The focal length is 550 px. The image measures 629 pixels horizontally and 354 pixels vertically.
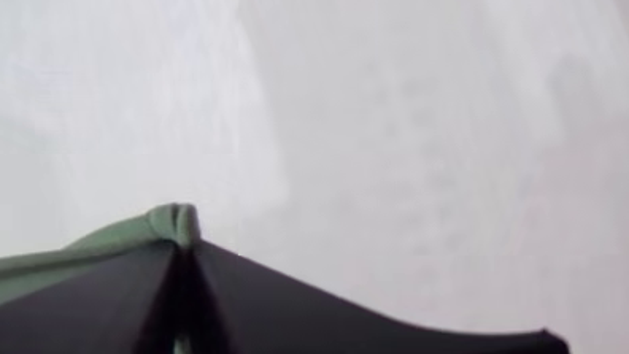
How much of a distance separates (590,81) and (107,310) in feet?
1.887

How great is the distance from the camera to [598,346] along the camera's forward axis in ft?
1.661

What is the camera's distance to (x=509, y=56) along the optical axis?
526 millimetres

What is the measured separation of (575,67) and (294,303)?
1.813 feet

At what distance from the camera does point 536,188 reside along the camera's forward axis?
518 mm

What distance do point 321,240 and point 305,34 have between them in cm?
20.1

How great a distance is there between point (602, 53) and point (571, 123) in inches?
3.51

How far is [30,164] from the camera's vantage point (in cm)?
51.8

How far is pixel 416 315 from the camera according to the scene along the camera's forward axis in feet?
1.679

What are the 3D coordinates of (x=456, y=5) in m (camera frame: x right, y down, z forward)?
(0.152, -0.168, 0.529)

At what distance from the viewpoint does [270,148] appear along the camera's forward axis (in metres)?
0.521

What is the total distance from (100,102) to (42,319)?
0.514 m

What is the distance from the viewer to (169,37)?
0.527m

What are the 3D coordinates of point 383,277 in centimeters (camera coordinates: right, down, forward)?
(6.8, 9.5, 51.4)

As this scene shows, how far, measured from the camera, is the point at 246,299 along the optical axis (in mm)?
66

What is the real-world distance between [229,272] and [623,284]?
0.566 metres

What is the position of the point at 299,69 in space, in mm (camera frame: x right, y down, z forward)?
(-14, -104, 525)

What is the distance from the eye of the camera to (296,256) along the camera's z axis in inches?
20.28
